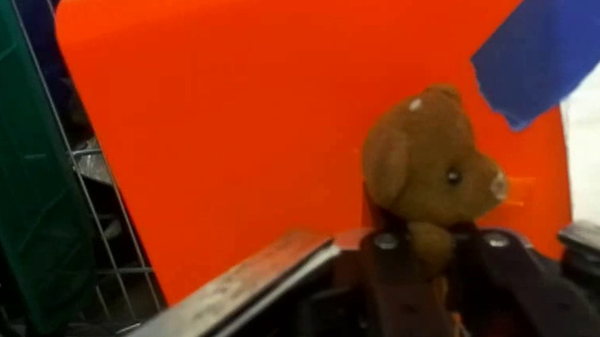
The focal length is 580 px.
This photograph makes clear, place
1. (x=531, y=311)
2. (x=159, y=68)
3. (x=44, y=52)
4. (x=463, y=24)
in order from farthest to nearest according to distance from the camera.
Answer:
1. (x=44, y=52)
2. (x=159, y=68)
3. (x=463, y=24)
4. (x=531, y=311)

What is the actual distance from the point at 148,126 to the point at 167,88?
1.6cm

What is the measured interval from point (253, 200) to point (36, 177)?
1.117ft

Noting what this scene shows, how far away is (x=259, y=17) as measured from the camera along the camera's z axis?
171 millimetres

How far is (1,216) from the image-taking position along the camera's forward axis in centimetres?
42.5

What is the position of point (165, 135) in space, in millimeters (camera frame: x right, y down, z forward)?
(-45, -11, 195)

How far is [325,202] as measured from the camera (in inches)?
7.64

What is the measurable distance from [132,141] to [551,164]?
13.5cm

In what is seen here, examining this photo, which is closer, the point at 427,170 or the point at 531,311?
the point at 531,311

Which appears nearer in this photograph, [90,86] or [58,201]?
[90,86]

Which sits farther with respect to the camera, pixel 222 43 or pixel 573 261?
pixel 222 43

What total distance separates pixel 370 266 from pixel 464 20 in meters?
0.079

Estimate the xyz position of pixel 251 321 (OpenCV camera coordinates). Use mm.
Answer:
(-8, 27, 101)

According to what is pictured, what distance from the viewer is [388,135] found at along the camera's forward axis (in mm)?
139

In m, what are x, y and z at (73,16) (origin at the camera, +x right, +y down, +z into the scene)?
(-0.071, -0.048, 0.184)

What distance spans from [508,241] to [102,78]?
134 mm

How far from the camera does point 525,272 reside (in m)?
0.114

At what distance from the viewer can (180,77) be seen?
0.605 ft

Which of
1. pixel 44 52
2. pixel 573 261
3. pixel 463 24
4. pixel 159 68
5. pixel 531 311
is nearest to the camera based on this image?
pixel 531 311

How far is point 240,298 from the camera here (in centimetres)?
10.7

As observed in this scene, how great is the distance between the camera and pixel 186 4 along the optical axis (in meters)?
0.174

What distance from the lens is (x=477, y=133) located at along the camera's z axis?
172 mm
